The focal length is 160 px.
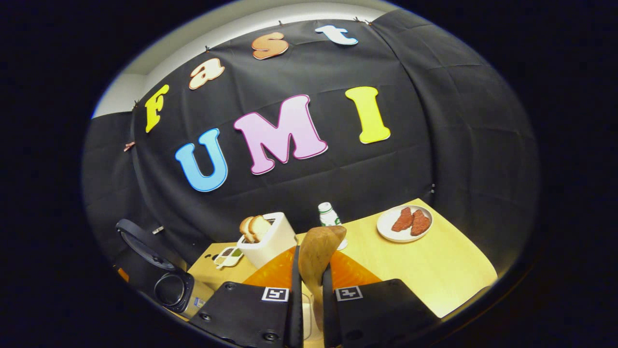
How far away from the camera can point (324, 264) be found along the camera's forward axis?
0.090 metres

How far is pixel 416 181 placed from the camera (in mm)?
754

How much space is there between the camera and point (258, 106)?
24.00 inches

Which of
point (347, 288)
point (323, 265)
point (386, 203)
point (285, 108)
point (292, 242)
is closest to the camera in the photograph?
point (347, 288)

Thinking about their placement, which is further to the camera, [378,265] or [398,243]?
[398,243]

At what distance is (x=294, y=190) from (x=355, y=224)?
322mm

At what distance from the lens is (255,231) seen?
16.65 inches

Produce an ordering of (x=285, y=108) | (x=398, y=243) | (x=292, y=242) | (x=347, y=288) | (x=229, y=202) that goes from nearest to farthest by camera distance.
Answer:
(x=347, y=288)
(x=398, y=243)
(x=292, y=242)
(x=285, y=108)
(x=229, y=202)

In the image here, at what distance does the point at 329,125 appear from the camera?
0.660 metres

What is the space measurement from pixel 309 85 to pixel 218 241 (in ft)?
3.520

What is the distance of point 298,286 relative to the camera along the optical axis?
72mm

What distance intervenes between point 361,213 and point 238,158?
686 mm

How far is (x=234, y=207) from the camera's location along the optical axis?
70.1cm

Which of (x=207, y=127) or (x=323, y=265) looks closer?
(x=323, y=265)

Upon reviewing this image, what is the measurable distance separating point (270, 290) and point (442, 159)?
38.77 inches

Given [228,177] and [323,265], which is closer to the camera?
[323,265]

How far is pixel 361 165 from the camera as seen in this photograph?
70.9 centimetres

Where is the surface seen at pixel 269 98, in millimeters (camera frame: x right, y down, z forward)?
(-190, -411, 607)

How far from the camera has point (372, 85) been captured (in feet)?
2.050

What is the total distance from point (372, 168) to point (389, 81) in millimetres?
577

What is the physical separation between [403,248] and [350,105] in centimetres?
69.7

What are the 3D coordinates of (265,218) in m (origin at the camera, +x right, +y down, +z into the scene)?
(-0.171, 0.174, 0.550)

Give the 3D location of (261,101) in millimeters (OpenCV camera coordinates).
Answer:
(-228, -396, 605)
